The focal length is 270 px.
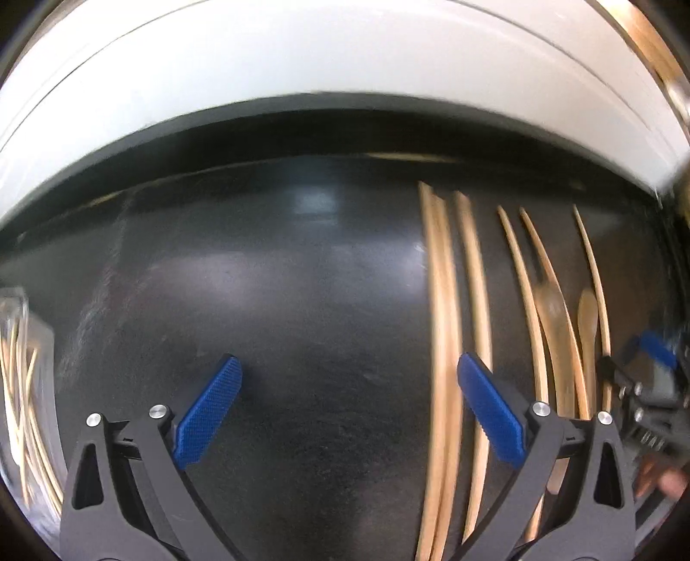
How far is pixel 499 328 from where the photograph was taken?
127mm

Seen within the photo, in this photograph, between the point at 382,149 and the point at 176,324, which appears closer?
the point at 176,324

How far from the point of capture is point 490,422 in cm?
7.6

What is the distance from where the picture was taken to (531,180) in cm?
16.5

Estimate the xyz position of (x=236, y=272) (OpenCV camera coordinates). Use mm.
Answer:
(-57, -4, 131)

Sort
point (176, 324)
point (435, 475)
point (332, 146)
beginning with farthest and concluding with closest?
point (332, 146) > point (176, 324) > point (435, 475)

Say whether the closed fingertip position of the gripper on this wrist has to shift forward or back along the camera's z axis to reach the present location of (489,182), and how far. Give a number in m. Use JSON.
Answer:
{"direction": "forward", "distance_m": 0.029}

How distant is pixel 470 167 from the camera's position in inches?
6.36

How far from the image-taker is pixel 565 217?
0.514ft

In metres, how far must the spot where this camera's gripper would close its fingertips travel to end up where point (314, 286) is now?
0.04

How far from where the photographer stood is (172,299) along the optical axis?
0.12m

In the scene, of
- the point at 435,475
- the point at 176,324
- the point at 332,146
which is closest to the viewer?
the point at 435,475

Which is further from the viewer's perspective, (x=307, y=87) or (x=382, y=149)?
(x=382, y=149)

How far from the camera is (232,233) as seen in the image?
138 millimetres

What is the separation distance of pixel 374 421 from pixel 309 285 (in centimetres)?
7.3

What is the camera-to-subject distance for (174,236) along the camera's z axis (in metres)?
0.14

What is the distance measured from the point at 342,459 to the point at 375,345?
5.8cm

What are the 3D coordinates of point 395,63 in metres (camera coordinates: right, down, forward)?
(0.025, -0.106, 0.095)

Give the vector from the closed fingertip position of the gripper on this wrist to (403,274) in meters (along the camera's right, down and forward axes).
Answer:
(0.030, -0.038, 0.005)

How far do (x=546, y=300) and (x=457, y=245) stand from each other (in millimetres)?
70

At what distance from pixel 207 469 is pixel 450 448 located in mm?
121

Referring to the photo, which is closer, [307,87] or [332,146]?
[307,87]

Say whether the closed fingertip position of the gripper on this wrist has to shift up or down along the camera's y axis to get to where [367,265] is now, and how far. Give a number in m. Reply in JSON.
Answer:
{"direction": "up", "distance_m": 0.043}

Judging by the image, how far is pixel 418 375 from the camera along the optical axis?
0.387ft

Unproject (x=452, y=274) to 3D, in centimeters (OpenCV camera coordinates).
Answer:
(5.8, -0.4, 13.6)

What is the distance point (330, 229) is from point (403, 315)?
59 millimetres
